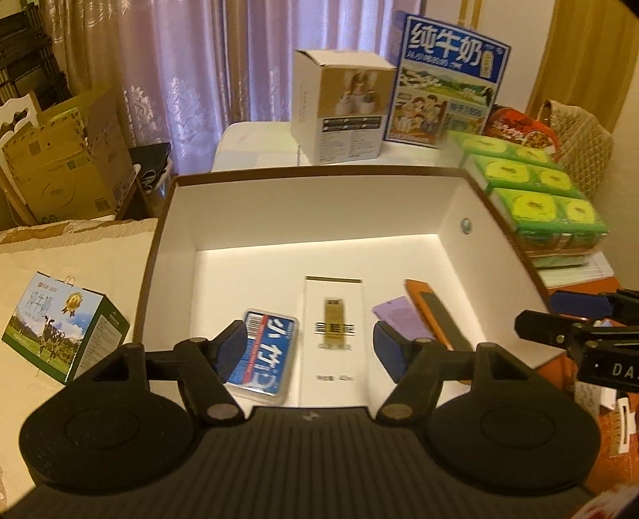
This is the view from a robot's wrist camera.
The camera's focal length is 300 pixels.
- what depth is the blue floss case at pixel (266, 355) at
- Around 0.254 metres.
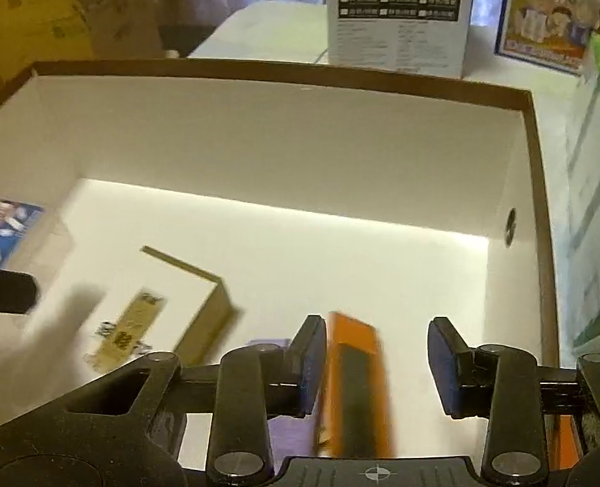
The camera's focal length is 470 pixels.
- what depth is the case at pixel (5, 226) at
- Around 0.212 metres.
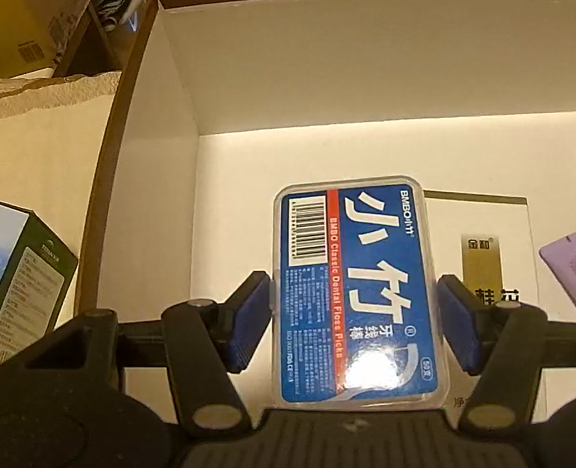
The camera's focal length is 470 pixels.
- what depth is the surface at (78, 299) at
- Around 0.138 metres.
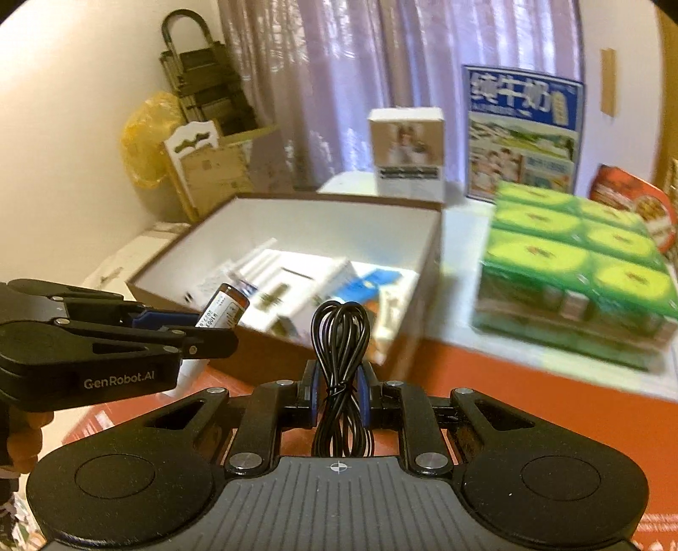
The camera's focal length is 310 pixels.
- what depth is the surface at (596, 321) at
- Around 0.253 metres.
